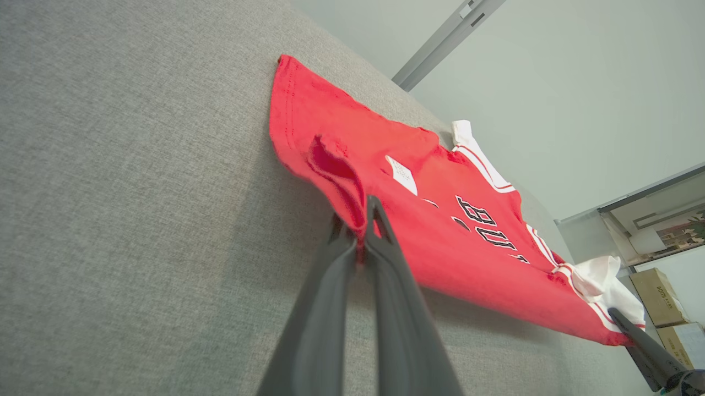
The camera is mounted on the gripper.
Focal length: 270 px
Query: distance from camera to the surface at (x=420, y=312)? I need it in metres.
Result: Somewhere near 0.063 metres.
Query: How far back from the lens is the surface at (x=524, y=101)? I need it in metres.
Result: Looks like 0.774 metres.
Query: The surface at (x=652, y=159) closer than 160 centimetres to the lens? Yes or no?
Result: Yes
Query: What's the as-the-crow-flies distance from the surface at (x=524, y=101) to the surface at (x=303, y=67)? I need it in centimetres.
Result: roughly 76.5 centimetres
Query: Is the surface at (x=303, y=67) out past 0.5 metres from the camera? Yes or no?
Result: No
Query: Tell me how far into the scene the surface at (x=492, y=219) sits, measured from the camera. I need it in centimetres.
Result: Depth: 33.8 centimetres.
